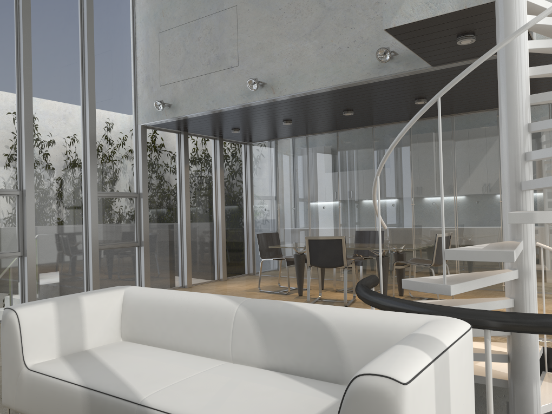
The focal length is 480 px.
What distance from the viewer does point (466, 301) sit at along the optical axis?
3.23m

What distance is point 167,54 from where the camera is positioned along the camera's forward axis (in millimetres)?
7184

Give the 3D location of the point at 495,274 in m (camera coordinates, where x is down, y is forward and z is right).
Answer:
(0.43, 3.07, 1.41)

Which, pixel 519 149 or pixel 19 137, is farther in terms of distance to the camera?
pixel 19 137

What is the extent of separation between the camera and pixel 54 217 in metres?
6.45

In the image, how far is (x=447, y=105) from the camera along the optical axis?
22.3 ft

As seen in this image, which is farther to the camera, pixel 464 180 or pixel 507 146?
pixel 464 180

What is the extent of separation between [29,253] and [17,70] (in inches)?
91.3

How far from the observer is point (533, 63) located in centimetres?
491

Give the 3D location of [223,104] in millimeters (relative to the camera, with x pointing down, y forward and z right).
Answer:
(-1395, 6548, -720)

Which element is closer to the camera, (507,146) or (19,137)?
(507,146)

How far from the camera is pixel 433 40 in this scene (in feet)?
13.6

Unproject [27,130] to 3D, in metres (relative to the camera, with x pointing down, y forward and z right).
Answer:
(-0.97, 6.06, -3.14)

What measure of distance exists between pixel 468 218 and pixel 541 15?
5.30m

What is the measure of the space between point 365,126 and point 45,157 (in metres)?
5.01

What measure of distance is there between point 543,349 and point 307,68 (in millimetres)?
3857

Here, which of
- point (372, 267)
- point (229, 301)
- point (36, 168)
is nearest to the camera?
point (229, 301)

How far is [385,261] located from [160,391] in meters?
4.47

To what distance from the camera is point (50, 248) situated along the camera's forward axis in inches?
251

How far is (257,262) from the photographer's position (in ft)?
31.9

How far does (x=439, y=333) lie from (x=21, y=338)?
2364 millimetres

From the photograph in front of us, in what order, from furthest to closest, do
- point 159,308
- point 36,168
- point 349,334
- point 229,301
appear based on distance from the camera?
point 36,168, point 159,308, point 229,301, point 349,334

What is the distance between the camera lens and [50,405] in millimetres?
2630
